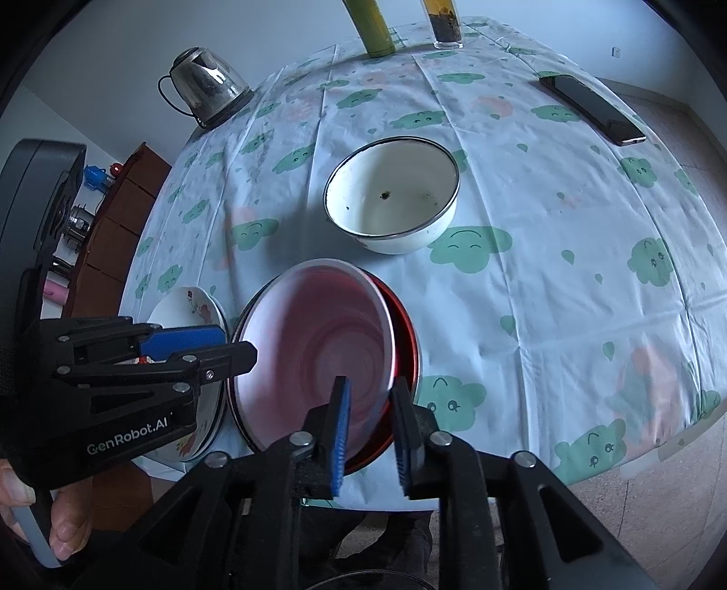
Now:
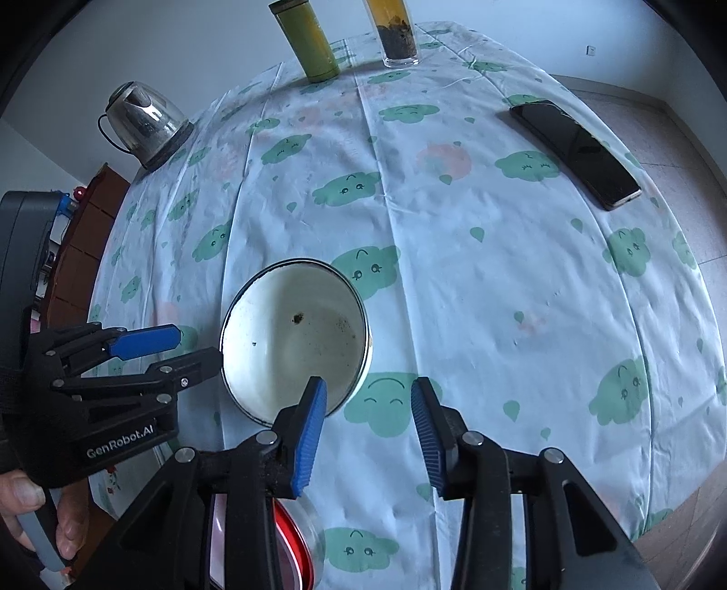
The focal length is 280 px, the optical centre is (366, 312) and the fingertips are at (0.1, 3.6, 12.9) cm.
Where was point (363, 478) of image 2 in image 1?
[449, 315]
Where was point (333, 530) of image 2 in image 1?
[420, 380]
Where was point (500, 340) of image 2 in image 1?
[550, 209]
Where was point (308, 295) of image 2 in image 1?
[397, 172]
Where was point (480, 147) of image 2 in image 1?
[519, 101]
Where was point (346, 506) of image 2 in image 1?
[431, 348]
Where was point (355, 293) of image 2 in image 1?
[446, 152]
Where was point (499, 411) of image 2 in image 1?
[559, 256]
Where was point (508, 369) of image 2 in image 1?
[559, 228]
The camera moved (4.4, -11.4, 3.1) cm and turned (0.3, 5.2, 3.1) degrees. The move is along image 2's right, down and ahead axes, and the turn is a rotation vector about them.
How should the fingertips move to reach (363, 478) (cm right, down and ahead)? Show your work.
Same point in image 1: (449, 315)
Lens distortion: too large to triangulate
Estimated depth ≈ 16.7 cm
Right of the camera ≈ -0.2 cm
Down from the camera ≈ 11.3 cm
Offset = (right, down, depth) − fingertips = (-0.2, 11.3, 16.7) − (0.1, 3.6, 12.9) = (-0.3, 7.7, 3.8) cm
Would closing now pinch that exact spot? no
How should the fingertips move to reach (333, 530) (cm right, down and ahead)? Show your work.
Same point in image 1: (420, 380)
Lens distortion: too large to triangulate
Estimated depth ≈ 15.9 cm
Right of the camera ≈ -2.4 cm
Down from the camera ≈ 16.1 cm
Offset = (right, down, depth) − fingertips = (-2.4, 16.1, 15.9) − (0.1, 3.6, 12.9) = (-2.5, 12.5, 3.0) cm
Would closing now pinch that exact spot? no
